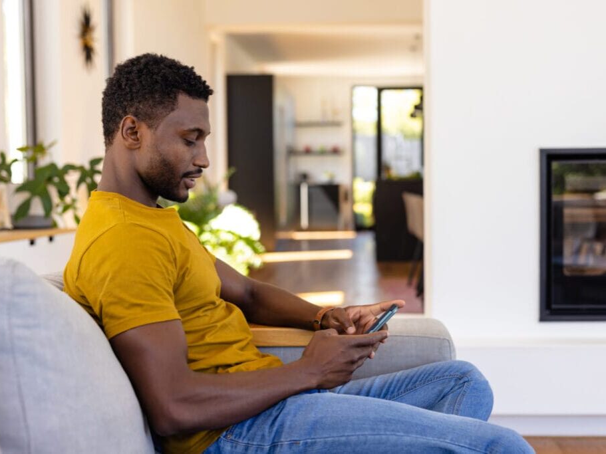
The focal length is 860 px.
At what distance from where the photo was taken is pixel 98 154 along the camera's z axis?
5854 mm

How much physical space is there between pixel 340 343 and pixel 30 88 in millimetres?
4022

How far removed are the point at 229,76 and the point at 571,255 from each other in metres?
7.56

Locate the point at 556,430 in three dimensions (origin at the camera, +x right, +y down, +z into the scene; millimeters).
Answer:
(917, 736, 3100)

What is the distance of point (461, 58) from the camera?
316 cm

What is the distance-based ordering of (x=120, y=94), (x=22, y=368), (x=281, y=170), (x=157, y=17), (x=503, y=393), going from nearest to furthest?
1. (x=22, y=368)
2. (x=120, y=94)
3. (x=503, y=393)
4. (x=157, y=17)
5. (x=281, y=170)

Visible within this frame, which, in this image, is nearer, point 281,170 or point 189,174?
point 189,174

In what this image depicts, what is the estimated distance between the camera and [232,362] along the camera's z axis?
1.55m

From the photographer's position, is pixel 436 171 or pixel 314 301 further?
pixel 314 301

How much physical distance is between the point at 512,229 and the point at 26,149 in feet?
7.70

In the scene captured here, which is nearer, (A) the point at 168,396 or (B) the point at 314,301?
(A) the point at 168,396

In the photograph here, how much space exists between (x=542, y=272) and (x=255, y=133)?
24.5ft

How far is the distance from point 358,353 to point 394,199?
7602 millimetres

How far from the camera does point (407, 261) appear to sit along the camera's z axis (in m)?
9.03

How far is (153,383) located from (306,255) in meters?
8.35

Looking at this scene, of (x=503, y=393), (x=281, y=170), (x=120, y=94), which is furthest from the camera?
(x=281, y=170)

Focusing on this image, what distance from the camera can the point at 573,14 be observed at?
312 centimetres

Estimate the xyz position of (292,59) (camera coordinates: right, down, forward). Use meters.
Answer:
(-0.16, -2.57, 13.13)

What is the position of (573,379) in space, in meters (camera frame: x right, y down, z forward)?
(0.96, 0.54, 3.04)

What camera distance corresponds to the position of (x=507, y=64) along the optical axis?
3.14 m

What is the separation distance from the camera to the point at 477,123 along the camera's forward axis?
124 inches

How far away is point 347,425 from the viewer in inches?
55.1

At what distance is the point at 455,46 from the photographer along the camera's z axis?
315cm
